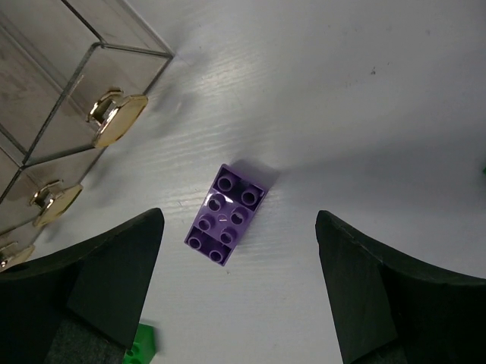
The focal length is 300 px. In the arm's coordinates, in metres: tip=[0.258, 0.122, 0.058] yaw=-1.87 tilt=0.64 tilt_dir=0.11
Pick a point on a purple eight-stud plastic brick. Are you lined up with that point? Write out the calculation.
Purple eight-stud plastic brick: pixel (225, 214)
Spot straight below the gripper: (256, 196)
Offset right in the picture: about -0.020 m
Offset up in the picture: about -0.013 m
Picture right, in the arm's axes = (cos(yaw), sin(yaw)) = (cos(-1.87), sin(-1.87)) = (-0.295, -0.956)
Picture up, in the arm's axes = (-sin(yaw), cos(yaw)) = (0.956, -0.295)
Move = offset right * picture right + offset up * picture up = -0.020 * (-0.295, -0.956) + (-0.013) * (0.956, -0.295) = (-0.007, 0.023) m
New position = tip + move = (0.258, 0.122) + (-0.007, 0.023) = (0.251, 0.145) m
Length of the move = sqrt((-0.007)^2 + 0.023^2) = 0.024 m
Lined up (within 0.02 m)? 0.024 >= 0.02, so no
